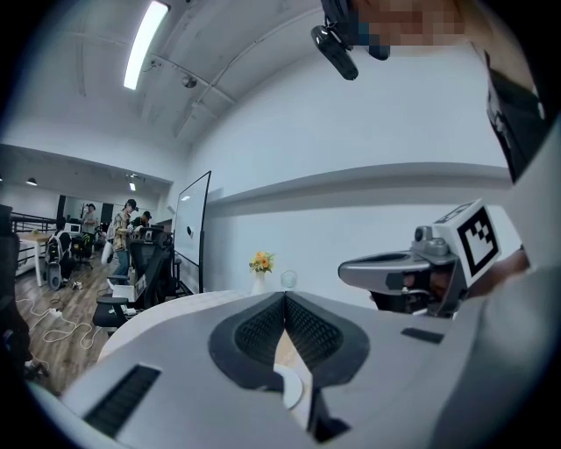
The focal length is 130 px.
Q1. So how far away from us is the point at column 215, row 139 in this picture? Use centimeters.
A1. I'd estimate 162.6 centimeters.

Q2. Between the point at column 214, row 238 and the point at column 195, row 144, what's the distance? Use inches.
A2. 89.5 inches

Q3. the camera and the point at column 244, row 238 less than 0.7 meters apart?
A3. No.

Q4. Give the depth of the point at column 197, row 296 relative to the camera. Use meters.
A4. That's 0.661 meters.

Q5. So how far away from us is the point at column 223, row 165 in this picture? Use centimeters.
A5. It's 130.6 centimeters away.

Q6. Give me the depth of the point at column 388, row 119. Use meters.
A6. 0.471 meters or so.

